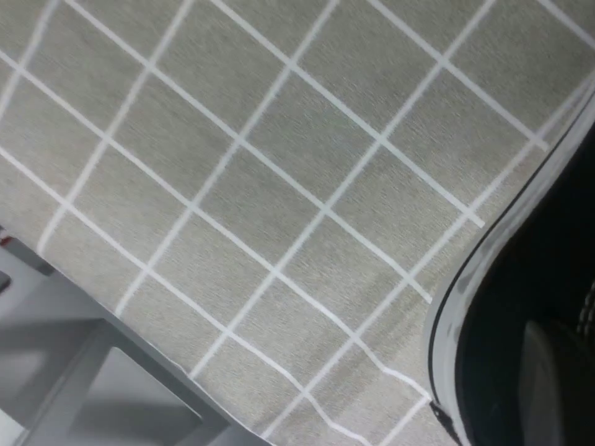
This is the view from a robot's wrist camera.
How far is pixel (162,221) from where the picture was taken in inches? Answer in JSON. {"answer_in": 10.4}
How far is pixel (110,152) from where the picture was taken in inches? Answer in JSON. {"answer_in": 10.2}
How far is pixel (70,197) from where the picture was taken in inches? Answer in JSON. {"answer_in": 10.6}
